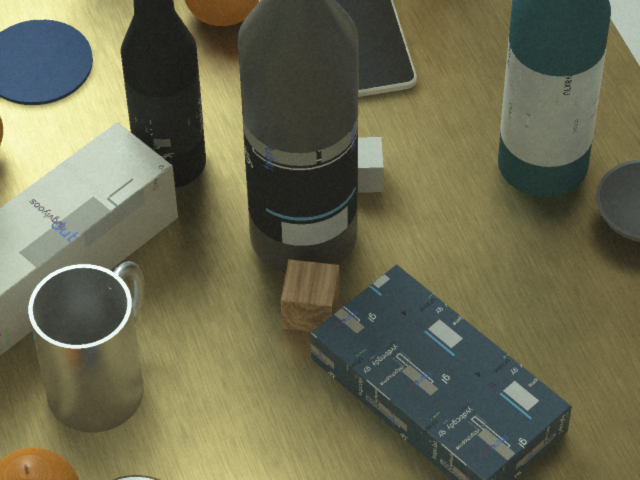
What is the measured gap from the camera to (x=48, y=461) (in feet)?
4.943

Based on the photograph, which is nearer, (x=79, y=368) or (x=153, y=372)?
(x=79, y=368)

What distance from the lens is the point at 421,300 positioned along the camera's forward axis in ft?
5.309

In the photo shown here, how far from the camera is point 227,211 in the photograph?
172.0cm

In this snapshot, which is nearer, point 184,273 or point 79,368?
point 79,368

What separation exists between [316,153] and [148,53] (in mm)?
162

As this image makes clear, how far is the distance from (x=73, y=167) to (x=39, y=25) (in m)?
0.230

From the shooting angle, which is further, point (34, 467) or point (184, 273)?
point (184, 273)

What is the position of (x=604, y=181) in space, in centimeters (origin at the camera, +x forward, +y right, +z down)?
(170.5, 23.2, -4.8)

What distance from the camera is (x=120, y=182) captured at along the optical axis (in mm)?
1651

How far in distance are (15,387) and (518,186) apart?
0.443 meters

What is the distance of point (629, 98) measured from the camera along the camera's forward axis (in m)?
1.789

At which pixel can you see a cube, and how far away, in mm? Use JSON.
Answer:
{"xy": [309, 294], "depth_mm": 1619}

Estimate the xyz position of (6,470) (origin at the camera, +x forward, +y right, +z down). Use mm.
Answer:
(1501, -225, 166)

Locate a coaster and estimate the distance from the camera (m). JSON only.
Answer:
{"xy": [42, 61], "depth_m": 1.816}

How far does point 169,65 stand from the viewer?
1621 mm

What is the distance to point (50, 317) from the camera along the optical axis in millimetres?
1571

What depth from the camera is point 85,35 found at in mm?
1840

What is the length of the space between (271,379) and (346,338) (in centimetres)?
7.0
